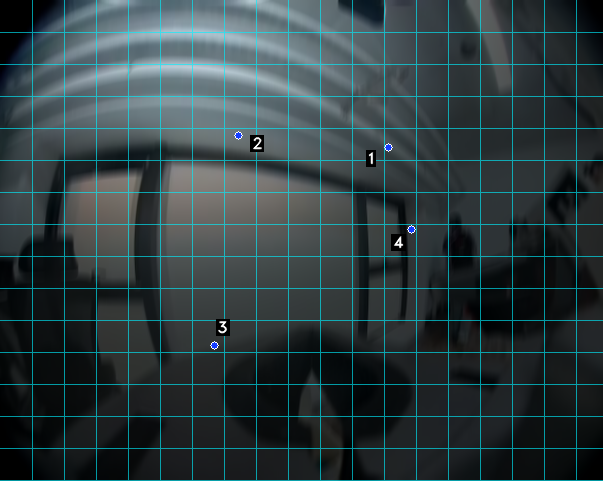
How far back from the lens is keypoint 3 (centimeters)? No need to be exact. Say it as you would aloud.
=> Eighty-six centimetres
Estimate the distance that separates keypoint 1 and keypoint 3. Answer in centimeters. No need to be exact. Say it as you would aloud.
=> Two hundred eighteen centimetres
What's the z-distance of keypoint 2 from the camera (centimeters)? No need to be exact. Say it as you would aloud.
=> Eighty-one centimetres
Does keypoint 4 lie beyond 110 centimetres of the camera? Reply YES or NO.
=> YES
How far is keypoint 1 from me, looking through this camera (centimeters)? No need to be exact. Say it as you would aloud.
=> One hundred twenty-three centimetres
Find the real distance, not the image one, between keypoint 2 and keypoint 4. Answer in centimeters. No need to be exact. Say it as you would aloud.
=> Two hundred twenty-eight centimetres
